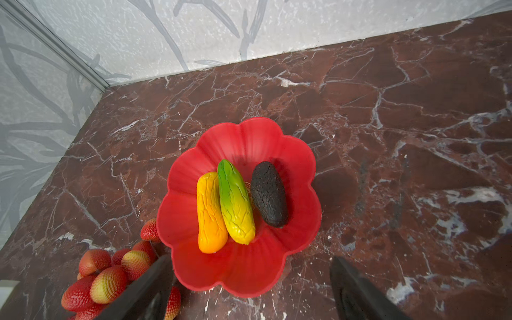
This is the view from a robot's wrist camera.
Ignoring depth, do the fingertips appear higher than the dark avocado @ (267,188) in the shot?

no

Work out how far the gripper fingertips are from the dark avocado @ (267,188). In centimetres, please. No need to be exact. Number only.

16

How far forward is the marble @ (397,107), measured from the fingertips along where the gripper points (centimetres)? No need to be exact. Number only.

24

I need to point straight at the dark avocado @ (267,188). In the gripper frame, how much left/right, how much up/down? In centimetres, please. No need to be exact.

right 3, down 6

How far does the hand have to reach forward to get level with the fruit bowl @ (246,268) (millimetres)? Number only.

91

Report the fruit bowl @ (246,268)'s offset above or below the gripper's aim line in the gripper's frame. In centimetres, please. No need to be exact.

down 14

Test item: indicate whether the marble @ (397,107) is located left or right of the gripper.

right

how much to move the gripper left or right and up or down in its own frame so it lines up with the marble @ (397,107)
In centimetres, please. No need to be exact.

right 25, up 3

